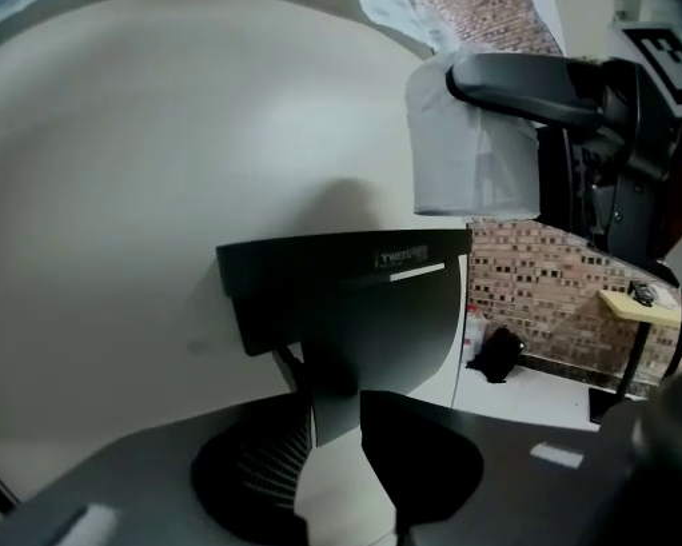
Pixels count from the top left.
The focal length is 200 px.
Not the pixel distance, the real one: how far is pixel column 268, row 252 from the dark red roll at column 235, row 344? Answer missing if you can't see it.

missing

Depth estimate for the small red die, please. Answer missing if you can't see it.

missing

